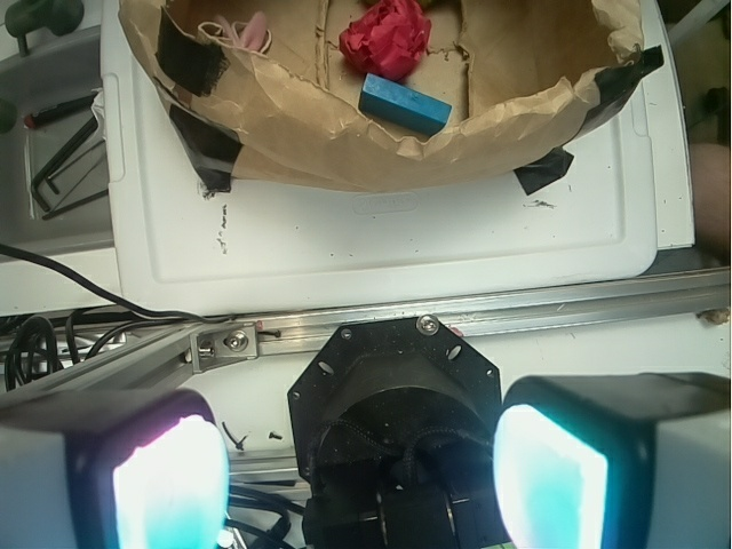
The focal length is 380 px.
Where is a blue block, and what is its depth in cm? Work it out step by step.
Position in the image: (405, 103)
Edges: (361, 91), (446, 123)
Span in the image = sqrt((446 - 361)**2 + (123 - 91)**2) = 91 px
Actual span ~ 6.2 cm
Distance from the camera = focal length * actual span / span in the image = 380 * 6.2 / 91 = 25.9 cm
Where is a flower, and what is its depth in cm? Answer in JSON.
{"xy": [387, 36], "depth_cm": 24.1}
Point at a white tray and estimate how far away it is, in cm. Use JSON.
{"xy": [378, 240], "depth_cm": 28.4}
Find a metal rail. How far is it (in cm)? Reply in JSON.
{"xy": [479, 315], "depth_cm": 28.0}
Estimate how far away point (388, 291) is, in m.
0.282
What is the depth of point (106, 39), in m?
0.290
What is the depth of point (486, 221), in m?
0.283
